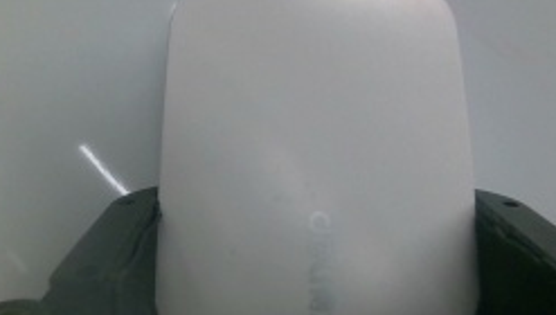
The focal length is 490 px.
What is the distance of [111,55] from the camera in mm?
136

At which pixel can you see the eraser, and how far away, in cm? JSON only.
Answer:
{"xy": [316, 235], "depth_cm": 8.7}

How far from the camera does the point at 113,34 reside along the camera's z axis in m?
0.137

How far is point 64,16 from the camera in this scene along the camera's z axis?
138 millimetres

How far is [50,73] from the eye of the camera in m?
0.135

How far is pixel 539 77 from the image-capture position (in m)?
0.133

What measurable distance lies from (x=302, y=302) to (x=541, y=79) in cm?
9.3

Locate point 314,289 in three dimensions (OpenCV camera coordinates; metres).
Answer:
(0.006, 0.023, 0.085)

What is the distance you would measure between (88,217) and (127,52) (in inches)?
1.82

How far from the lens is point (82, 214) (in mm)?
130

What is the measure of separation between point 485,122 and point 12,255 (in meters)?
0.131

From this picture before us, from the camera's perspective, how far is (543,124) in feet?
0.428

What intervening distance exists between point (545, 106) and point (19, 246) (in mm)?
145

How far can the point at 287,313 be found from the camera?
0.276ft

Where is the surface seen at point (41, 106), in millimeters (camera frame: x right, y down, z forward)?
(-65, -14, 134)
